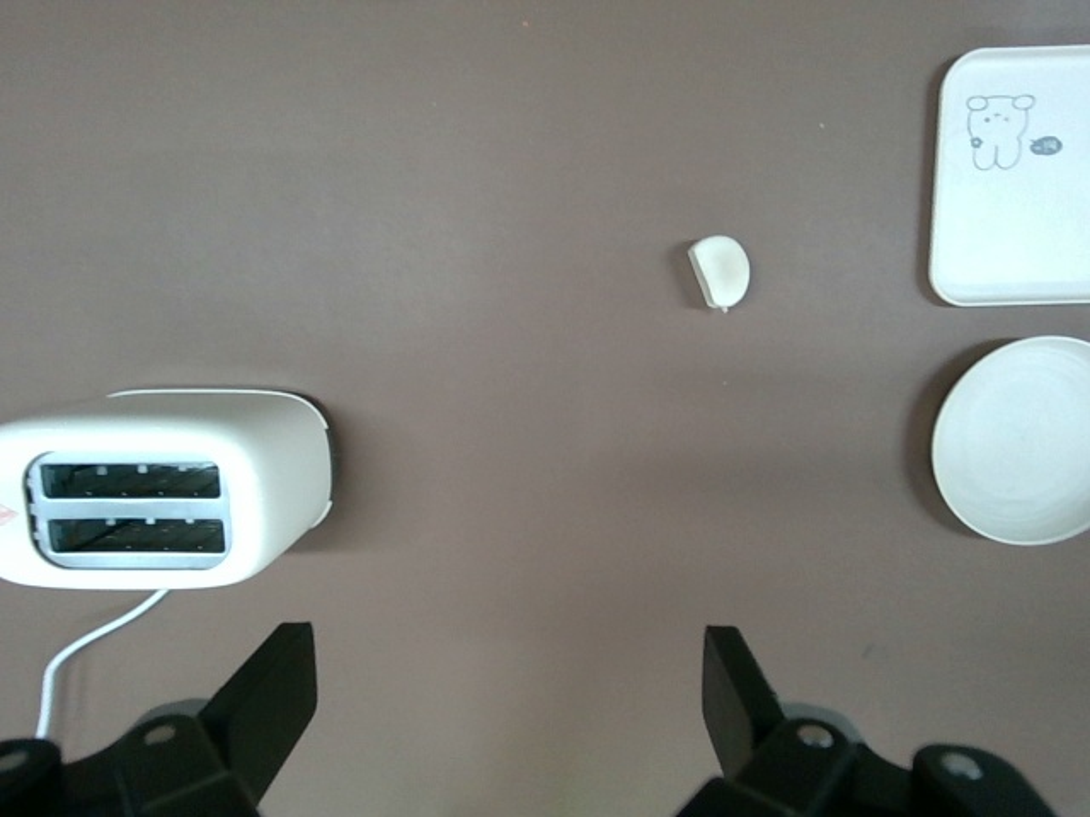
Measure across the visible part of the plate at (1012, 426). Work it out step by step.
True size ~ 19.5 cm
Edges: (1010, 344), (1010, 543)
Size in pixels = 543 - 344 = 199 px
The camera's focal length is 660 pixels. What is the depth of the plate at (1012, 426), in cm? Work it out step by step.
Depth = focal length * true size / size in pixels = 660 * 19.5 / 199 = 64.7 cm
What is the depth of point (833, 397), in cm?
62.8
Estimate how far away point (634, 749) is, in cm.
68.2
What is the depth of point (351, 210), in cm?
59.4
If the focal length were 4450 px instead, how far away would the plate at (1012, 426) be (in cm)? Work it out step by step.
Depth = focal length * true size / size in pixels = 4450 * 19.5 / 199 = 436.1 cm
